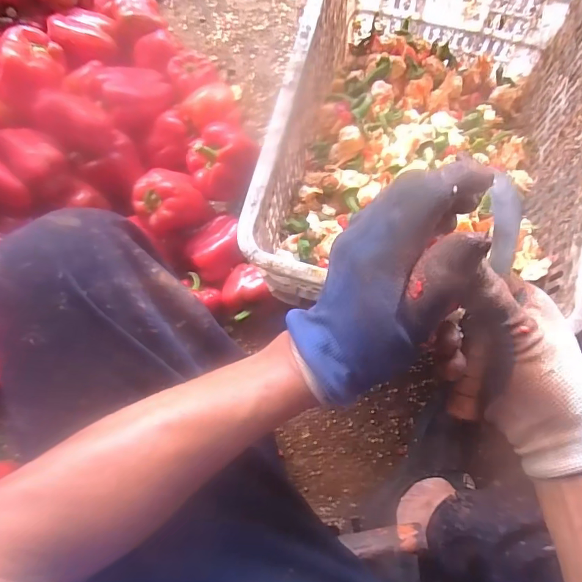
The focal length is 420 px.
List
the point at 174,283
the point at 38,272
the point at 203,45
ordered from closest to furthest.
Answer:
the point at 38,272
the point at 174,283
the point at 203,45

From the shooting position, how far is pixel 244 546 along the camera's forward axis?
1.016 feet

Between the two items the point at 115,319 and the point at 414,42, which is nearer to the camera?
the point at 115,319

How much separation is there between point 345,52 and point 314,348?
0.63 metres

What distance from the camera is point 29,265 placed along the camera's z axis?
287 millimetres

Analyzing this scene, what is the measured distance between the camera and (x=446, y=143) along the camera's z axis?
1.920 feet

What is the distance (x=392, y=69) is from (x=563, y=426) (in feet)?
1.91

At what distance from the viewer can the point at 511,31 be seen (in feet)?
2.19

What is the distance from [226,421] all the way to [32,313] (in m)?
0.15

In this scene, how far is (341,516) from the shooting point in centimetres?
60.6

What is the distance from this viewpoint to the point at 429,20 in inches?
27.12

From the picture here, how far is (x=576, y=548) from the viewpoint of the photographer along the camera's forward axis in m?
0.25

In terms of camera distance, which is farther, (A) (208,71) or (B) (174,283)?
(A) (208,71)

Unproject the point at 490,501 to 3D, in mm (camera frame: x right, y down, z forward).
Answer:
(252, 267, 503)

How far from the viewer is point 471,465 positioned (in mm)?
548

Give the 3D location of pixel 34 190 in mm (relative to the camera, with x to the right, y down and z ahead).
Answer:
(-393, -150, 687)

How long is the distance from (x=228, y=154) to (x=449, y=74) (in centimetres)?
37.1

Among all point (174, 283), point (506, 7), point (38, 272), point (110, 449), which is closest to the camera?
point (110, 449)

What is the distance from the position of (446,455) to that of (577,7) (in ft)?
2.11

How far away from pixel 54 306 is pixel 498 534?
0.49 meters

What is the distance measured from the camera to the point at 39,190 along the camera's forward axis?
27.10 inches

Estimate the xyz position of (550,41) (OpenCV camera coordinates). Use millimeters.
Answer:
(396, -374, 649)

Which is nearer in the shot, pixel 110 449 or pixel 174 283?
pixel 110 449
